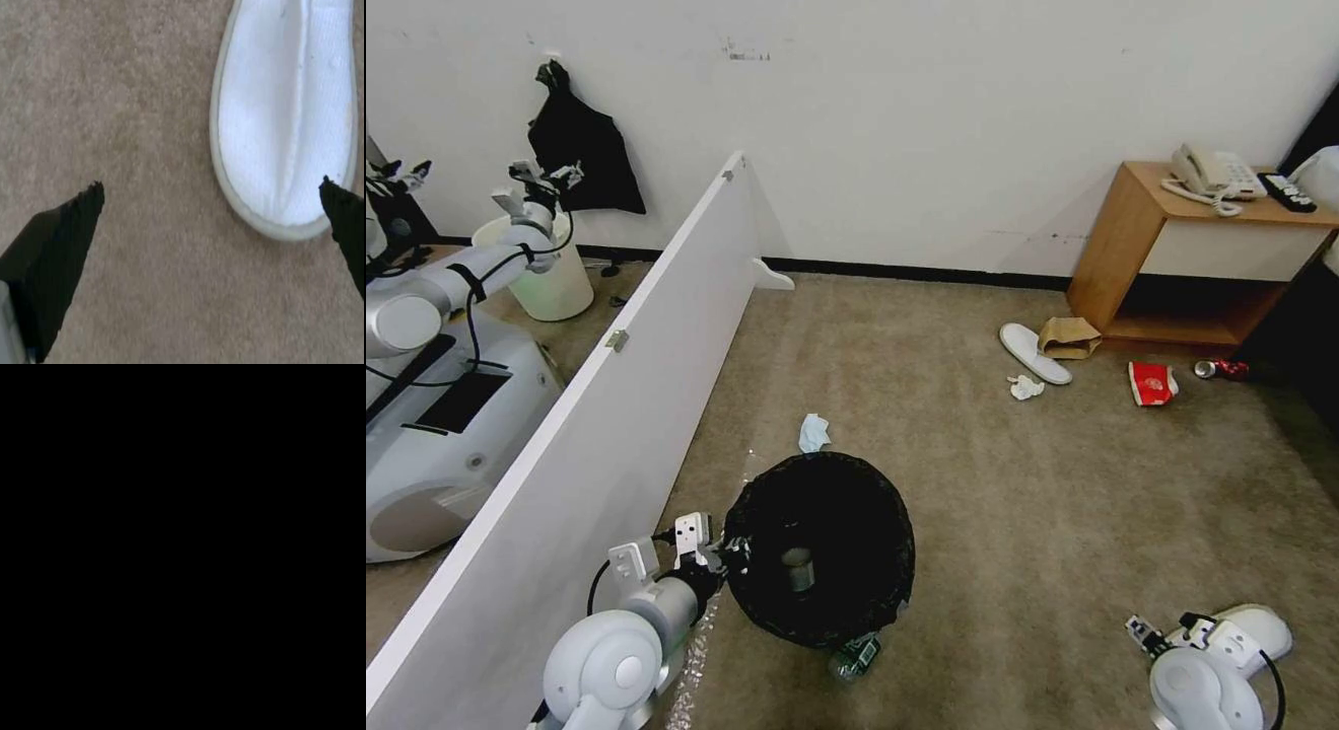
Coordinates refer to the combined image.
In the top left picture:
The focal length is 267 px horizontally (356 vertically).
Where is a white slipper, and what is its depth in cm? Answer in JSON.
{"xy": [287, 104], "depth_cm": 20.2}
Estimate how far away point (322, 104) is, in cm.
20.3
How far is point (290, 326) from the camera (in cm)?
20.2
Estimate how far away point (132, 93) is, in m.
0.224
